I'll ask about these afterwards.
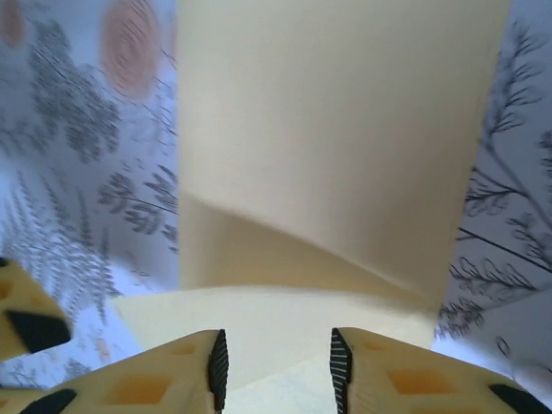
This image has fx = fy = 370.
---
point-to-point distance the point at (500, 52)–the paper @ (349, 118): 3.8 centimetres.
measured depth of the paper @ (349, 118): 10.2 centimetres.
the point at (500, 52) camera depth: 8.0 centimetres.
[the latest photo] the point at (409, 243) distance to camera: 10.0 centimetres.
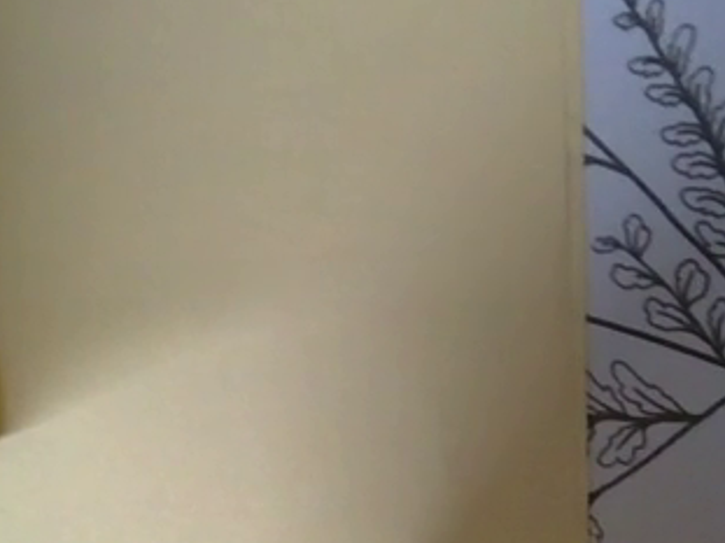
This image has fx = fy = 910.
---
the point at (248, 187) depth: 9.5 centimetres.
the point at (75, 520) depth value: 11.9 centimetres.
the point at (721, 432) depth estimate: 7.4 centimetres.
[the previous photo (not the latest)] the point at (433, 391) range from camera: 7.1 centimetres.
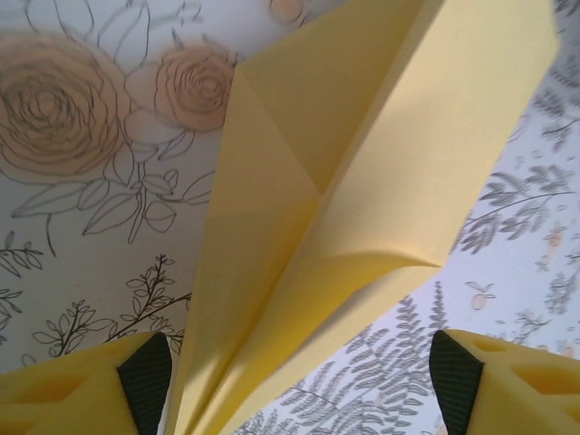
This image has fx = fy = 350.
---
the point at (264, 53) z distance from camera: 11.9 centimetres.
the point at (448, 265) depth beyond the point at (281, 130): 4.7 centimetres.
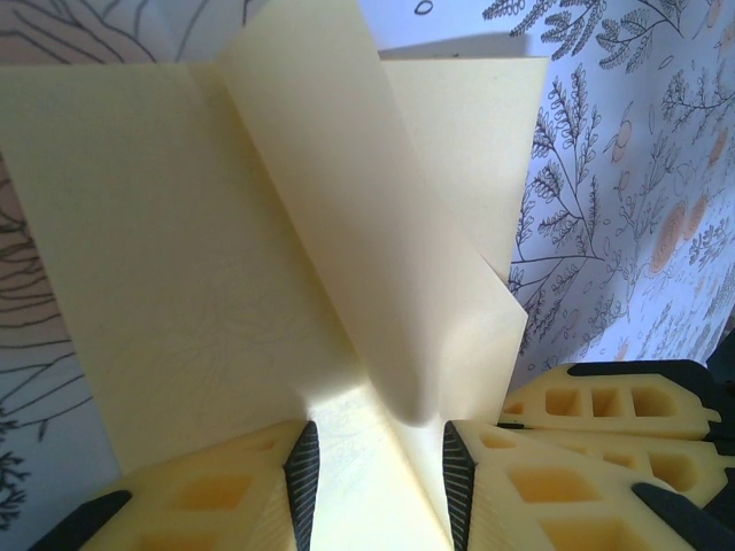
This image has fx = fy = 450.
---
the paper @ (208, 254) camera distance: 6.6 centimetres.
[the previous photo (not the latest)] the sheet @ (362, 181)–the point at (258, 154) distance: 3.5 centimetres.
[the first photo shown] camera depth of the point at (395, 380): 6.7 centimetres.
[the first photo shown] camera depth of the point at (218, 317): 15.1 centimetres.
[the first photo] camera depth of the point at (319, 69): 10.4 centimetres.
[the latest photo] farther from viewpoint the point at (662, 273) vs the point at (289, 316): The point at (662, 273).
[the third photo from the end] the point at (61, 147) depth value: 10.7 centimetres.
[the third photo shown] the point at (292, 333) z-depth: 10.8 centimetres.
